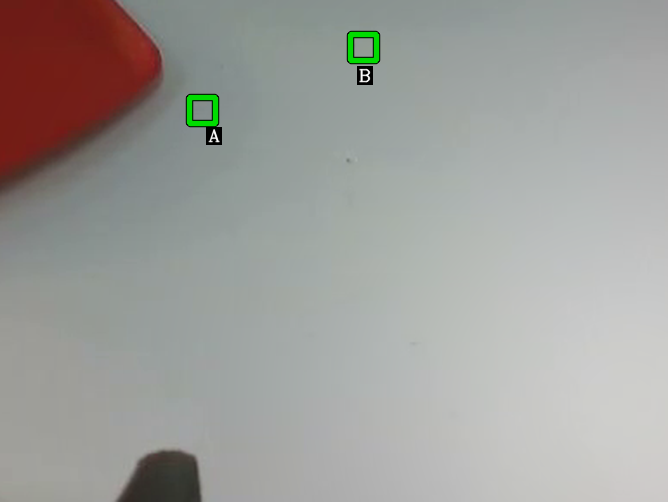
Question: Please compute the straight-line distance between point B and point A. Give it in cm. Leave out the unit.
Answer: 9.9

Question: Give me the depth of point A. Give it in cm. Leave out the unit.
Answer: 55.0

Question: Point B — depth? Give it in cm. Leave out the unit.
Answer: 58.4

